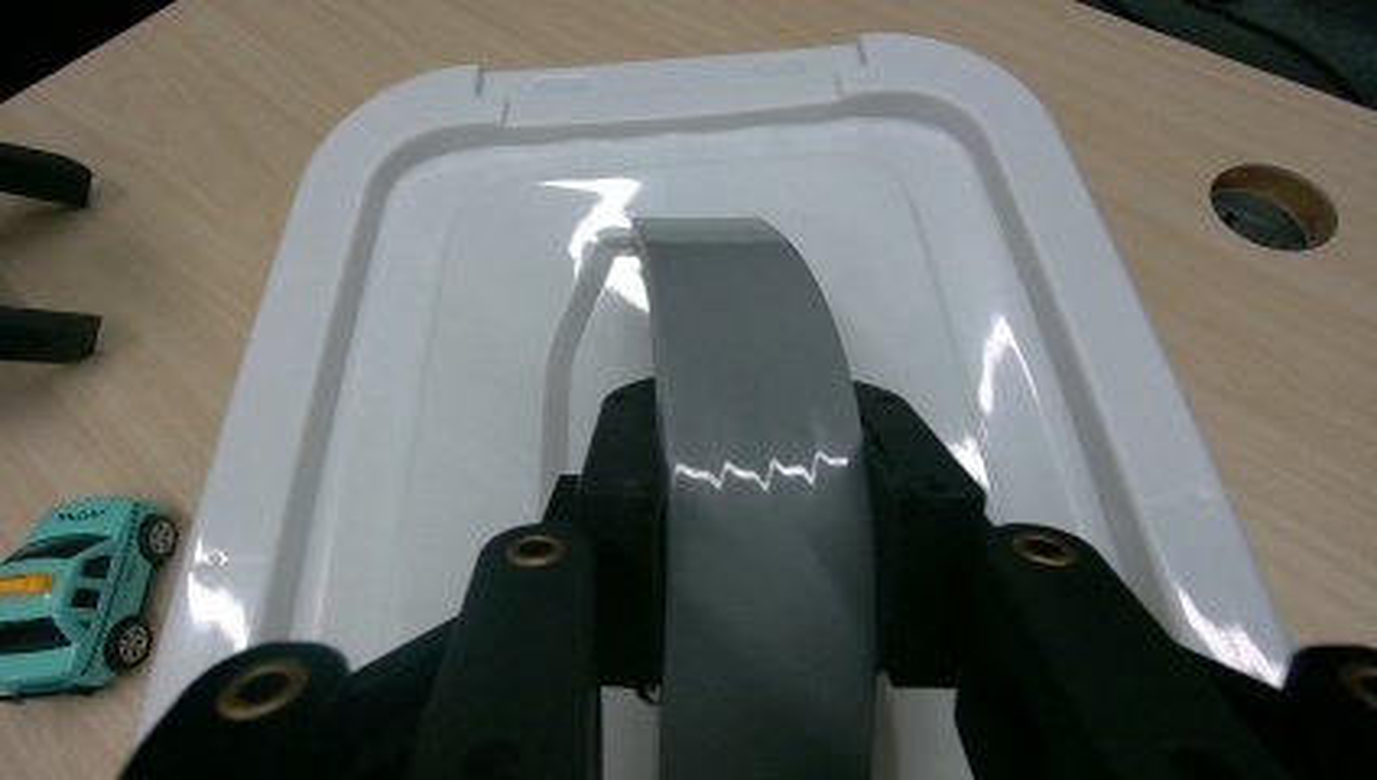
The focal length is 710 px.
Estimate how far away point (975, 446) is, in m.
0.172
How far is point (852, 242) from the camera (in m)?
0.203
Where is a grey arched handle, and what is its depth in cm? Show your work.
Position in the image: (748, 404)
Edge pixels: (667, 503), (868, 493)
Size in pixels = sqrt((868 - 667)**2 + (503 - 493)**2) = 201 px
Actual size ~ 2.3 cm
Distance from the camera = focal length * actual size / size in pixels = 710 * 2.3 / 201 = 8.1 cm
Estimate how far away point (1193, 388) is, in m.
0.267
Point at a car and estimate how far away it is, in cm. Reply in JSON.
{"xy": [79, 596], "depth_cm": 22.7}
